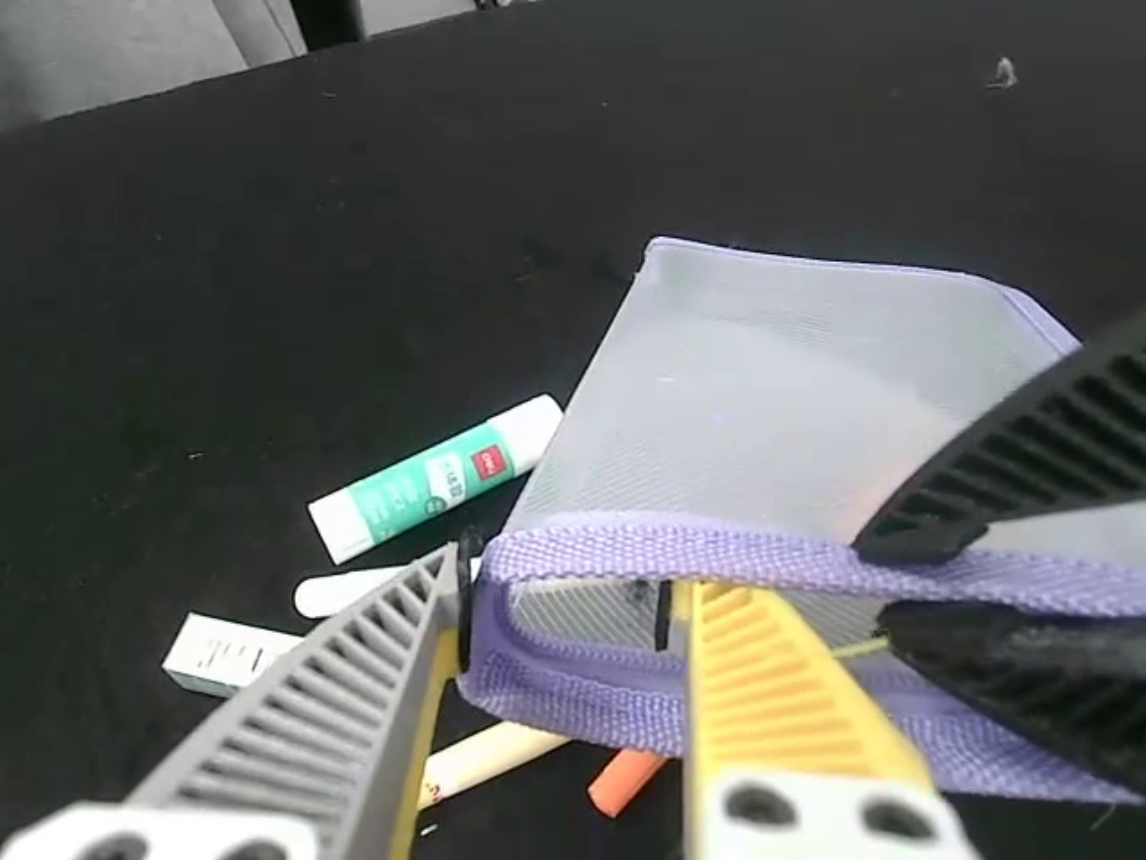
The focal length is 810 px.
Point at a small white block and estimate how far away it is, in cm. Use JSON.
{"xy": [224, 653], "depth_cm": 22.9}
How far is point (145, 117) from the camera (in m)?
0.43
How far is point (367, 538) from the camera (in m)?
0.26
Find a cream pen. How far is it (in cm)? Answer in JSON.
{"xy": [495, 751], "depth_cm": 21.5}
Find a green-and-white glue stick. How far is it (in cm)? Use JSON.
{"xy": [436, 481], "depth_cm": 26.2}
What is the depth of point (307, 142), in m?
0.41
